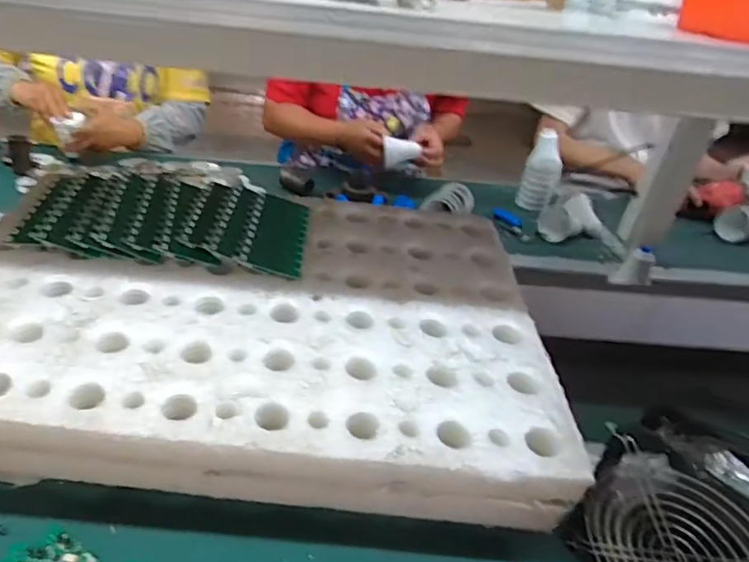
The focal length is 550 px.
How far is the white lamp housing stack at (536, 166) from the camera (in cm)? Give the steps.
Edges: (554, 130), (528, 211)
Real size ≈ 17.6 cm
Apparent size = √((554 − 528)² + (211 − 130)²) = 85 px
Distance = focal length × real size ÷ apparent size = 550 × 17.6 ÷ 85 = 113.9 cm
